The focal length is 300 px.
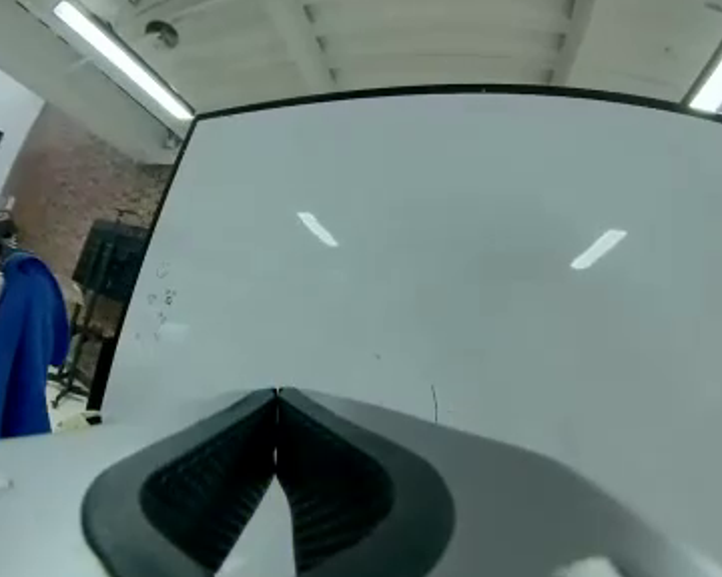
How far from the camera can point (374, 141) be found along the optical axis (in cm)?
51.5

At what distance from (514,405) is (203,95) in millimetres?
2571

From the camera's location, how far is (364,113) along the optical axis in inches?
20.70

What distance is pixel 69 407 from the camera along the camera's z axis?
178.8cm

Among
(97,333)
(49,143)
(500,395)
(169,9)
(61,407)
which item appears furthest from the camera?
(49,143)

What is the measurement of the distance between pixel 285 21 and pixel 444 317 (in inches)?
64.74

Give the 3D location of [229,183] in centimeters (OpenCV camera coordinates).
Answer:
(-26.2, -21.5, 55.6)

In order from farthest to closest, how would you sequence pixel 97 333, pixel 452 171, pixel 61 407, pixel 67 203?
pixel 67 203 > pixel 97 333 > pixel 61 407 > pixel 452 171

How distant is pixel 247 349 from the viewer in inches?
18.30

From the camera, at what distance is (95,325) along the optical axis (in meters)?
2.189

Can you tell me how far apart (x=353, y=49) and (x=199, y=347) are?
175.5 cm

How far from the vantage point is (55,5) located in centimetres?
72.8

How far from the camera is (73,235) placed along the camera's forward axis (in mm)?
2492

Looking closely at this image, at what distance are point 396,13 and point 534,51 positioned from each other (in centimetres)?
74.6

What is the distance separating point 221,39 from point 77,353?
9.856ft

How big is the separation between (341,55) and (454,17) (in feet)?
2.143

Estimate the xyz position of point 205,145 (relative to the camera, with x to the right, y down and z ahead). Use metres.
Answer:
(-0.342, -0.327, 0.580)

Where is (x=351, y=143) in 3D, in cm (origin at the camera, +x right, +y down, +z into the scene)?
(-0.8, -26.4, 52.4)

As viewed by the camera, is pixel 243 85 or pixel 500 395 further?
pixel 243 85

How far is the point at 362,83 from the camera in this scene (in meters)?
1.690

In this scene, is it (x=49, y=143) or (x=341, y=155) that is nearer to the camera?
(x=341, y=155)

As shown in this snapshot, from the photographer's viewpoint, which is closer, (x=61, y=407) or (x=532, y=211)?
(x=532, y=211)

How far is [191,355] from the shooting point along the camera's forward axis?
477 millimetres
